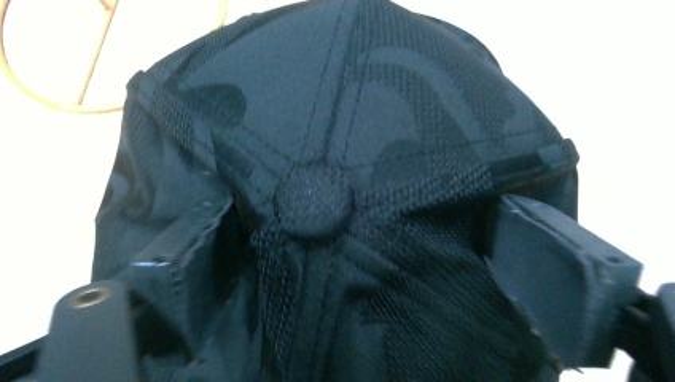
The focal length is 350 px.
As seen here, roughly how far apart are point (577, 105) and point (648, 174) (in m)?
0.06

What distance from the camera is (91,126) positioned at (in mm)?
227

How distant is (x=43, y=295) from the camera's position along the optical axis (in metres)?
0.20

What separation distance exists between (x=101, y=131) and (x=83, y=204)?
49mm

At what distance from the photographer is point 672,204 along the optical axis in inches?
7.68

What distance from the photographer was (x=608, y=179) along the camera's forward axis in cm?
20.2

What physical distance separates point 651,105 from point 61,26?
40.0 cm

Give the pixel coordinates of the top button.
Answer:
(312,199)

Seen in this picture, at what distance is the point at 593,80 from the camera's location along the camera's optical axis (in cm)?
22.0

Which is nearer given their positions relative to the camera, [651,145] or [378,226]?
[378,226]

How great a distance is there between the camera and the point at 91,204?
0.21 meters

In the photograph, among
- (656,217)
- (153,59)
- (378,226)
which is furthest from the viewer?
(153,59)

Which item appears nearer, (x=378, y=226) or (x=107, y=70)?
(x=378, y=226)

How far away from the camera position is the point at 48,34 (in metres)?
0.25

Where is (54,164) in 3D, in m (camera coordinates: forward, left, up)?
(0.220, 0.181, 0.017)

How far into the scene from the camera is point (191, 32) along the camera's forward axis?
0.24 metres

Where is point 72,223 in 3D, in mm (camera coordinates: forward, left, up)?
(210, 162, -20)

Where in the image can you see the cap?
[343,104]
